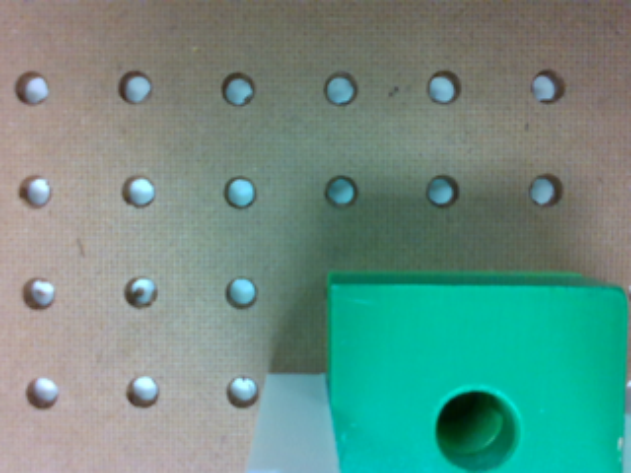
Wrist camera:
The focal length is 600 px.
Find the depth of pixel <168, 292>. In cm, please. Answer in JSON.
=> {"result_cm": 15.1}
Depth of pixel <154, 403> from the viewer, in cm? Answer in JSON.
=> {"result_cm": 15.2}
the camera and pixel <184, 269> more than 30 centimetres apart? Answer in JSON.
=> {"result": false}
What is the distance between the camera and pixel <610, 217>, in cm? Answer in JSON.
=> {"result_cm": 15.0}
